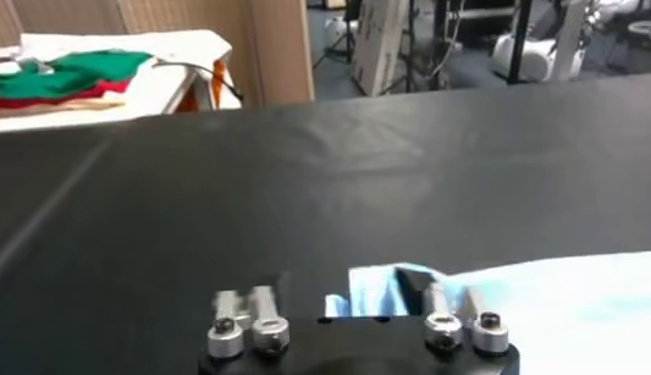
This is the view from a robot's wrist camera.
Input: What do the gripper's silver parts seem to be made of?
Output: They seem to be made of metal.
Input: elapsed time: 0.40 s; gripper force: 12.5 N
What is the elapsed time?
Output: 0.40 s
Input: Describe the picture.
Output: A robot gripper is over a black surface with a pale blue cloth at the lower right, while folded colored cloths sit on a white-covered table behind and equipment stands in the background.
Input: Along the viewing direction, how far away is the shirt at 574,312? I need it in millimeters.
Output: 249 millimetres
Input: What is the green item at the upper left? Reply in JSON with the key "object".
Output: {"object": "cloth"}
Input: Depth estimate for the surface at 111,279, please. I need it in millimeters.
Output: 291 millimetres
